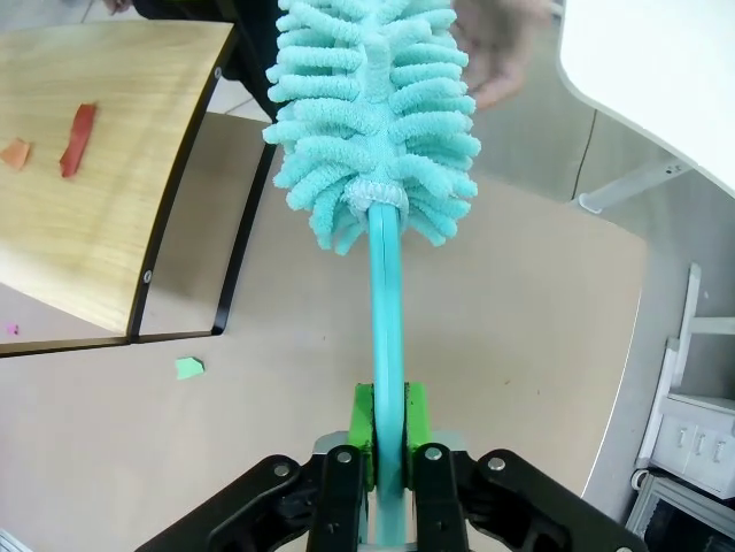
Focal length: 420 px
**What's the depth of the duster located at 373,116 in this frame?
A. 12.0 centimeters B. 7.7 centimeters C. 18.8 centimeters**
A

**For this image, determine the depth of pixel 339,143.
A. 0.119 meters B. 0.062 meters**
A

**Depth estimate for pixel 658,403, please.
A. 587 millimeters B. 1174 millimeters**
B

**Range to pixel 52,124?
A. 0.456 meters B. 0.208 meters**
B

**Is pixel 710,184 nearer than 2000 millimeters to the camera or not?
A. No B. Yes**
B

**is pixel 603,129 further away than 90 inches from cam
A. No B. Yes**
A

